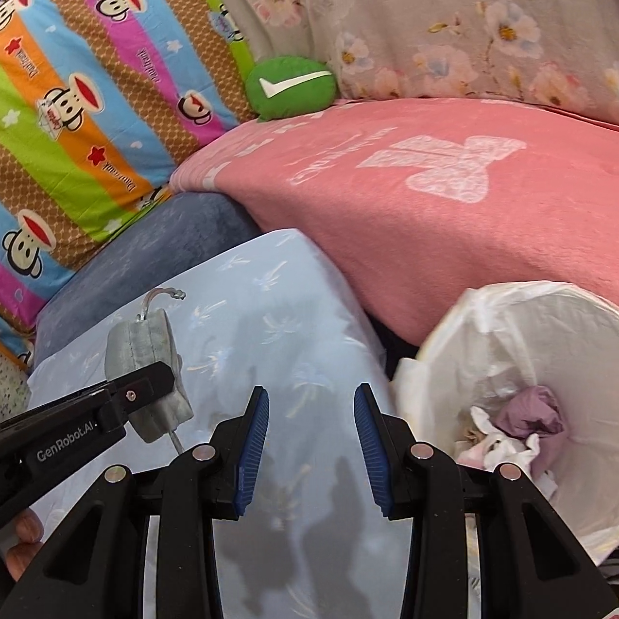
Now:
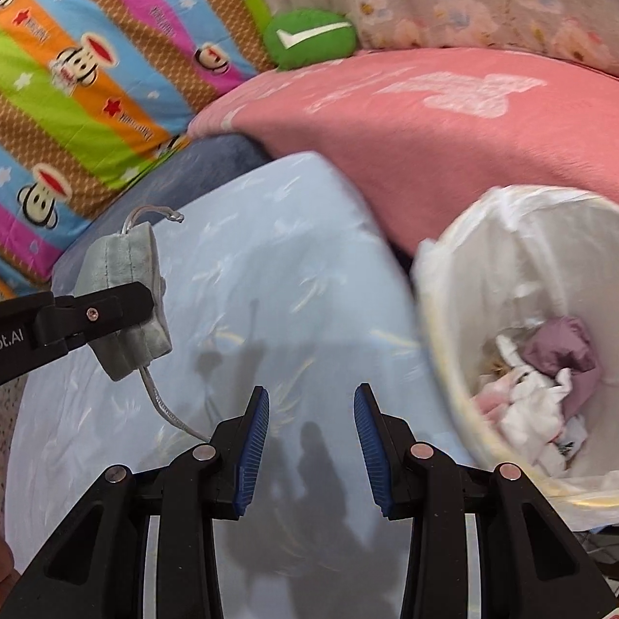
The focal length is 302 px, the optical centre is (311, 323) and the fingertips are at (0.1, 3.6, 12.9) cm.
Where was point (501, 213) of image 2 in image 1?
[477, 316]
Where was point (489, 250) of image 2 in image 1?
[464, 347]
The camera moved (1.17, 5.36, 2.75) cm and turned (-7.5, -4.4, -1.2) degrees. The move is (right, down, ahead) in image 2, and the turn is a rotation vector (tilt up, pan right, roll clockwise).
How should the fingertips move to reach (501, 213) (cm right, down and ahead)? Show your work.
In image 1: (477, 316)
Lens distortion: too large to triangulate
Estimated depth ≈ 18.5 cm
Right of the camera ≈ 14.4 cm
Down from the camera ≈ -8.4 cm
Offset = (right, down, depth) − fingertips = (14.4, -8.4, 18.5) − (0.1, 3.6, 12.9) = (14.3, -12.0, 5.6) cm
Would the fingertips close on that exact spot? no
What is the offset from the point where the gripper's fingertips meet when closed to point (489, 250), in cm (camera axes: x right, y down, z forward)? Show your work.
In image 1: (464, 347)
Lens distortion: too large to triangulate
Estimated depth ≈ 21.5 cm
Right of the camera ≈ 14.8 cm
Down from the camera ≈ -6.1 cm
Offset = (right, down, depth) − fingertips = (14.8, -6.1, 21.5) − (0.1, 3.6, 12.9) = (14.7, -9.7, 8.6) cm
Would the fingertips close on that exact spot? no
